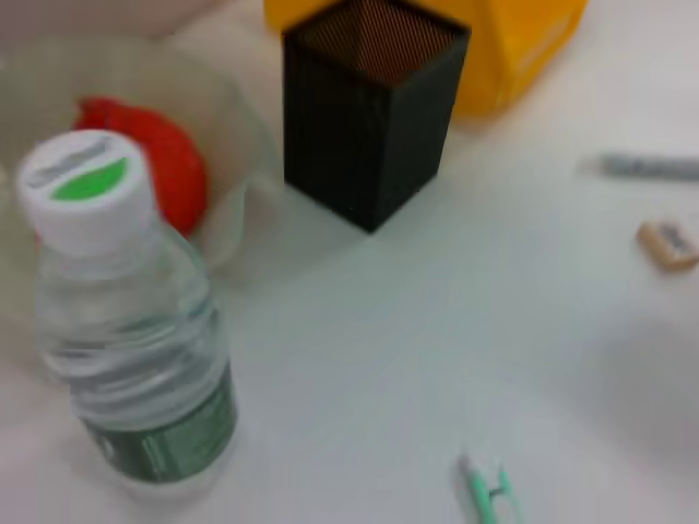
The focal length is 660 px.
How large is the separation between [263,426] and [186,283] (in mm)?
134

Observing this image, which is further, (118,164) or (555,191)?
(555,191)

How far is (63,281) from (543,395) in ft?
0.817

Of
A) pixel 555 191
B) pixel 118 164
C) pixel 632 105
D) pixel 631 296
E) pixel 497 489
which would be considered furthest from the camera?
pixel 632 105

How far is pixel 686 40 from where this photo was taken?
60.5 cm

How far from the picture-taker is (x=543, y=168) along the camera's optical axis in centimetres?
47.3

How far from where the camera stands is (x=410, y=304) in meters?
0.385

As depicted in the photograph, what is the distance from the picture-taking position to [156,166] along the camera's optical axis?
1.206 feet

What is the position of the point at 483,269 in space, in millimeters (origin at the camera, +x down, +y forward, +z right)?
(3, 405, 86)

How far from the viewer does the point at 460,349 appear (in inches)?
14.37

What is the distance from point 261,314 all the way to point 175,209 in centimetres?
7.6

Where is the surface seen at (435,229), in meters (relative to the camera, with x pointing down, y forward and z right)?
(-0.023, 0.426, 0.060)

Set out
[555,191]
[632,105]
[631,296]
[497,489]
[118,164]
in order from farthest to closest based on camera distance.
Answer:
1. [632,105]
2. [555,191]
3. [631,296]
4. [497,489]
5. [118,164]

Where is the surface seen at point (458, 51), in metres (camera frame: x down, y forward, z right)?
(-0.115, 0.361, 0.062)

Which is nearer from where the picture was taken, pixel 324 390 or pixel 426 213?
pixel 324 390

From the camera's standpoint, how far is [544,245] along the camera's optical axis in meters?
0.422

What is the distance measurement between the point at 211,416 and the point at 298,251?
0.162m

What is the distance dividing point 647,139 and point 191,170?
339 millimetres

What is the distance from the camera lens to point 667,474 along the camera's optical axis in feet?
1.065

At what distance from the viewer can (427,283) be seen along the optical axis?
15.59 inches

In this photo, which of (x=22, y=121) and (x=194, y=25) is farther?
(x=194, y=25)

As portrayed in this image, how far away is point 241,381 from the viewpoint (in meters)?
0.345
